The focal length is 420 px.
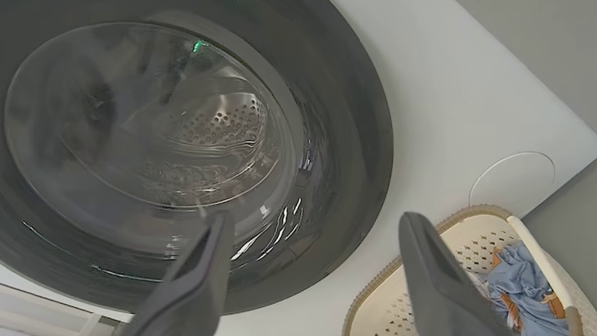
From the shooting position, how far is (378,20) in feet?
1.291

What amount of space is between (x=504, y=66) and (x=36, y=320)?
1991 mm

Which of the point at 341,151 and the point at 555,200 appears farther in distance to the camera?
the point at 555,200

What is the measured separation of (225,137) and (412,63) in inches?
8.93

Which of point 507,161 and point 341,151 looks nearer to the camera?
point 341,151

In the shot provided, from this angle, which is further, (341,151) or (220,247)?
(341,151)

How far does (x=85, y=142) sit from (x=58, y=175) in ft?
0.171

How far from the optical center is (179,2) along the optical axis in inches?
13.59

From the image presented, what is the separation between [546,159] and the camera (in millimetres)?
504

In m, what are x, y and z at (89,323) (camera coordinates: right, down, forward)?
(-0.917, 0.682, 1.799)

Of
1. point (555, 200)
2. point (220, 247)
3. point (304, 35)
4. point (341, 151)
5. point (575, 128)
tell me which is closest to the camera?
point (220, 247)

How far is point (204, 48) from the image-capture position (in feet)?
1.336

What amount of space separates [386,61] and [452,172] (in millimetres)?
169

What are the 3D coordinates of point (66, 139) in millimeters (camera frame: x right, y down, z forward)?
(-255, -31, 462)

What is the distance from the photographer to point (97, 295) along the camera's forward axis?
53.4 cm

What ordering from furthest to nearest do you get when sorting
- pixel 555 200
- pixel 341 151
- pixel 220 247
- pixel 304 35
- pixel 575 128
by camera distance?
pixel 555 200 > pixel 575 128 > pixel 341 151 > pixel 304 35 > pixel 220 247

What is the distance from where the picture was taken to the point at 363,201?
453mm

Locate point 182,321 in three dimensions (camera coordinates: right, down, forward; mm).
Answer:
(-22, 29, 77)

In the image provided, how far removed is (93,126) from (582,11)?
747 millimetres

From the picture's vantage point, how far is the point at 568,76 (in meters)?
0.639

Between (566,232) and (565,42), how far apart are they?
0.336 meters

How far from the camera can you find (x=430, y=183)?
1.662 ft

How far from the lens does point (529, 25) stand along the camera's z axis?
762mm
